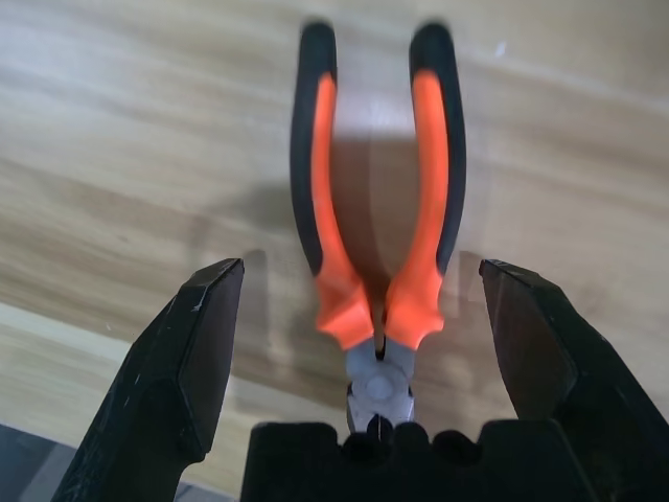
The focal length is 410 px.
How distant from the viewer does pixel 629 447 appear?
6.8 cm

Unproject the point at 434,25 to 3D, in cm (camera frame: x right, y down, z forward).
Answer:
(3.4, -7.3, 13.5)

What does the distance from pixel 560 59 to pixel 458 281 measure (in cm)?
8.0

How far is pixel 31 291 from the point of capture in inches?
6.33

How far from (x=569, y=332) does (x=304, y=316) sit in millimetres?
89

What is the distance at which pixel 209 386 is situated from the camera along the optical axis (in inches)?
3.65

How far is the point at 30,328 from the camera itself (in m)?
0.163

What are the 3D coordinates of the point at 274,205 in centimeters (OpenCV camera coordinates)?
(-2.0, -1.6, 14.8)

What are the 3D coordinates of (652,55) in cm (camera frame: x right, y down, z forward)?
(10.3, -6.1, 13.2)

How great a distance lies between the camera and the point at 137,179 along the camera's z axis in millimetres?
152

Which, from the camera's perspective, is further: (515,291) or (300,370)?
(300,370)

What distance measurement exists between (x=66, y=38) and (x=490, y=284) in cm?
16.9

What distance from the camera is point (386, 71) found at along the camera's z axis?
0.456 ft

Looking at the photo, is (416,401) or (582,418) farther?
(416,401)

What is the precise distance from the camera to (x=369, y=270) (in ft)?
0.489

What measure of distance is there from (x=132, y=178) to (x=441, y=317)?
121 mm

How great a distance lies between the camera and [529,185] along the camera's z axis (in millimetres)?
140

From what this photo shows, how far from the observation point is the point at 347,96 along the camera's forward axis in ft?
0.463

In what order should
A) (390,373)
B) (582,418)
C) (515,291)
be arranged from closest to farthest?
(582,418) < (515,291) < (390,373)

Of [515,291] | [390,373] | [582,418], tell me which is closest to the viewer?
[582,418]

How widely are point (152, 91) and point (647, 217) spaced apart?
0.176 metres

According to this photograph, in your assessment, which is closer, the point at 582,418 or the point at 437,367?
the point at 582,418

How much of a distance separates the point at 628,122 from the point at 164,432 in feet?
0.525
